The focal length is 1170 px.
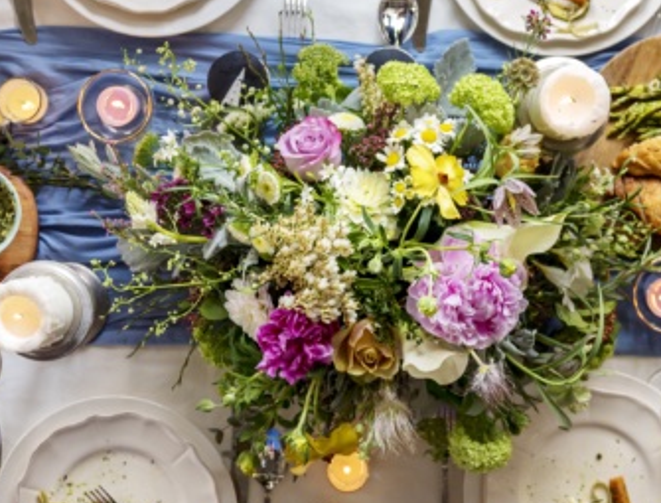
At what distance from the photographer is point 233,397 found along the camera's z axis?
1.53 meters

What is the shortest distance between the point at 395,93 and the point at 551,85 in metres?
0.22

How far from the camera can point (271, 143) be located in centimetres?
179

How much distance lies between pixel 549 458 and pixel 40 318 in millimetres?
803

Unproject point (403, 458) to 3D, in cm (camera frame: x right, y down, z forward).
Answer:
(12, 33, 186)

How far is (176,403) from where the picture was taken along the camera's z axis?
1.87 meters

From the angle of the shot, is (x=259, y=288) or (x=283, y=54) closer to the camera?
(x=259, y=288)

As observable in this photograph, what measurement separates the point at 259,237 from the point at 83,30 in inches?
27.9

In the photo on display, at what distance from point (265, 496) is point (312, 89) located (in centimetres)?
68

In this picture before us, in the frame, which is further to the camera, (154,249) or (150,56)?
(150,56)

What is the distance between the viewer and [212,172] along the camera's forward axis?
1.47 meters

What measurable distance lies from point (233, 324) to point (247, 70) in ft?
1.35

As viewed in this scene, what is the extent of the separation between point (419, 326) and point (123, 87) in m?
0.72

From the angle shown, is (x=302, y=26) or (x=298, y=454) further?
(x=302, y=26)

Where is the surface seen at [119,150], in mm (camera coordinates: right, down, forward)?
(-335, -161, 1873)

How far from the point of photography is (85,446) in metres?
1.86

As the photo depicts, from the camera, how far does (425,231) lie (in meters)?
1.43

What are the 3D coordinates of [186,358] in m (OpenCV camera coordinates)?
(-0.22, 0.17, 1.84)

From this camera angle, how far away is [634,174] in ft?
5.75

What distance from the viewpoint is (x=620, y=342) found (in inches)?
72.8

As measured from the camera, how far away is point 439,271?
1.36 metres
